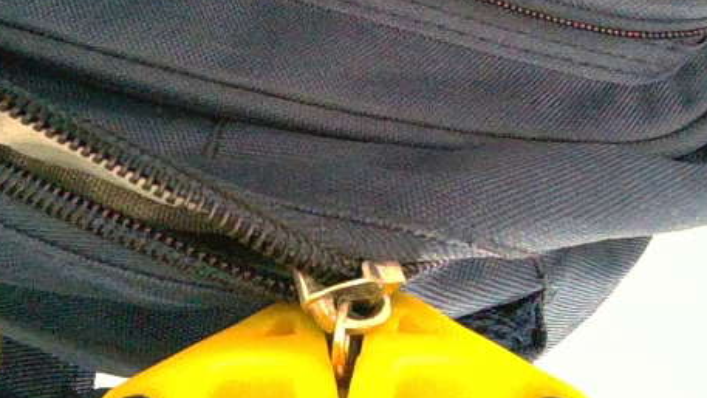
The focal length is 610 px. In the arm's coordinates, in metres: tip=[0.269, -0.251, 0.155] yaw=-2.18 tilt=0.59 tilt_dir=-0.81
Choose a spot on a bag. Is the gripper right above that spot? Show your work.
Bag: at (220, 19)
Going straight down, the gripper lands at: (296, 244)
Gap right in the picture ≈ -0.020 m
Gap up in the picture ≈ 0.050 m
Picture right, in the arm's axes = (cos(yaw), sin(yaw)) = (cos(-2.18), sin(-2.18)) = (-0.572, -0.820)
Picture up, in the arm's axes = (-sin(yaw), cos(yaw)) = (0.820, -0.572)
Move = gap right × picture right + gap up × picture up = -0.020 × (-0.572, -0.820) + 0.050 × (0.820, -0.572) = (0.052, -0.012) m
Goal = tip + move = (0.269, -0.251) + (0.052, -0.012) = (0.321, -0.263) m
Distance to move = √(0.052² + (-0.012)²) = 0.053 m
Lined up (within 0.02 m)? 0.053 ≥ 0.02, so no
